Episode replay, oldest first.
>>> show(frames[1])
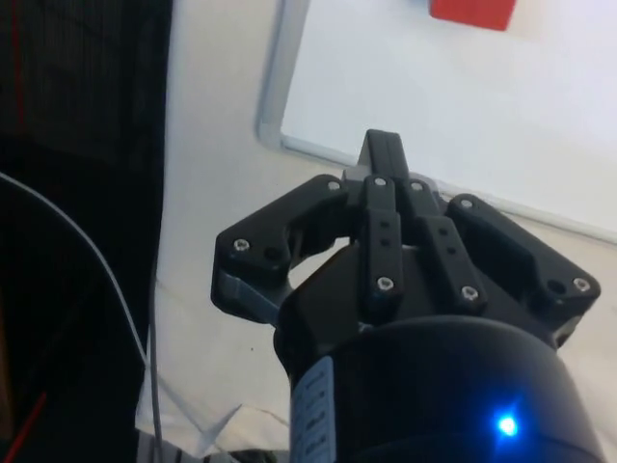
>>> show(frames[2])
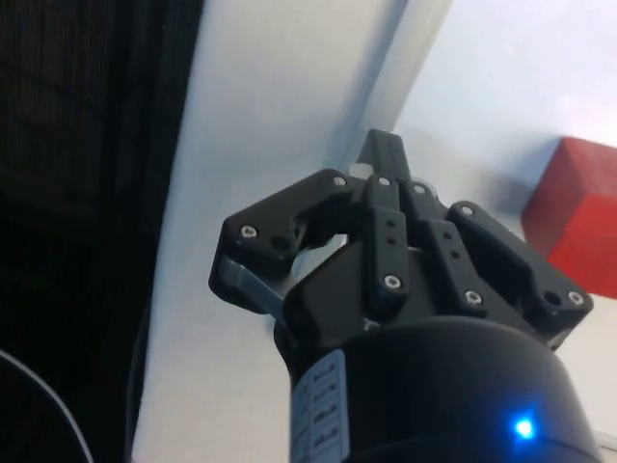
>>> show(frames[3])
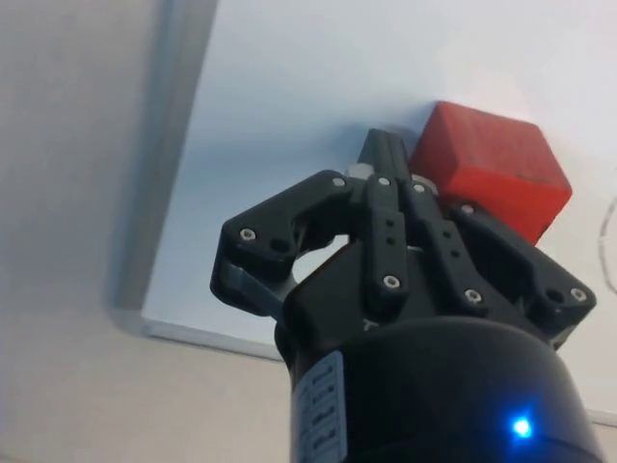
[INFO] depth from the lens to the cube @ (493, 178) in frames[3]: 22.5 centimeters
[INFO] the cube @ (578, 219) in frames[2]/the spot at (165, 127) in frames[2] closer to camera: the cube @ (578, 219) in frames[2]
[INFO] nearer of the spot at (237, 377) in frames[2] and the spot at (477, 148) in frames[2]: the spot at (477, 148) in frames[2]
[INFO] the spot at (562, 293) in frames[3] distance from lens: 16.0 centimeters
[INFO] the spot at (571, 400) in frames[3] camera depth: 11.4 centimeters
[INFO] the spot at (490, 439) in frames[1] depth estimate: 9.8 centimeters
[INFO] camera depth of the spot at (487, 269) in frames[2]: 18.3 centimeters
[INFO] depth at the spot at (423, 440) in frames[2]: 9.7 centimeters
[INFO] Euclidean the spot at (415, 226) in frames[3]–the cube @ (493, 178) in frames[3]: 6.7 centimeters
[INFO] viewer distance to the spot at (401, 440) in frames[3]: 9.9 centimeters
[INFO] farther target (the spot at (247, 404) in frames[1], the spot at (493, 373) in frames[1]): the spot at (247, 404) in frames[1]
